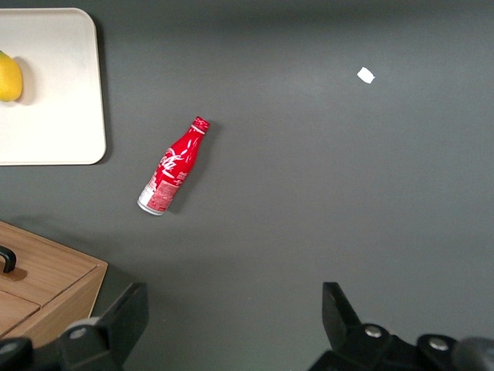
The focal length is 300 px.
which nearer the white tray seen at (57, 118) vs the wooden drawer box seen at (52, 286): The wooden drawer box.
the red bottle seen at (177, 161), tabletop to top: 5cm.
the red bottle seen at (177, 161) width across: 5cm.
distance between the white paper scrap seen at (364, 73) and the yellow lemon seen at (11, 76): 61cm.
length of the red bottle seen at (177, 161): 19cm.
